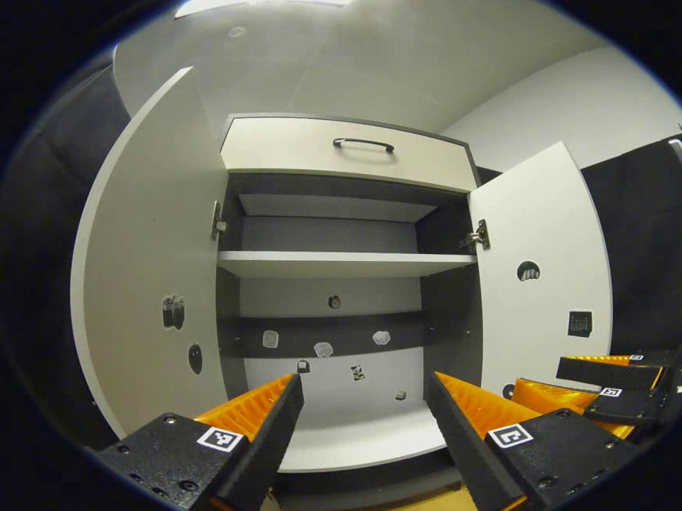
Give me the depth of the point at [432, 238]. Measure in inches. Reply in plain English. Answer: Looks like 23.7 in.
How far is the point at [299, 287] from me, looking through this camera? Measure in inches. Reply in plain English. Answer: Its depth is about 24.4 in.
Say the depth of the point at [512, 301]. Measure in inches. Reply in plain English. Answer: About 12.9 in.
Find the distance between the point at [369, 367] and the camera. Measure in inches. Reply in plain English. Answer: That's 23.7 in.
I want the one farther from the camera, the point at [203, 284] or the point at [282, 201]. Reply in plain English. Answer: The point at [282, 201], by depth.
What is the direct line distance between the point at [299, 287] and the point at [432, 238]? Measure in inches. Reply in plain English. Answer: About 14.3 in, straight-line.
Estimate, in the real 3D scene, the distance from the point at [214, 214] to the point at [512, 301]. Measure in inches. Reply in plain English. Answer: That's roughly 18.9 in.
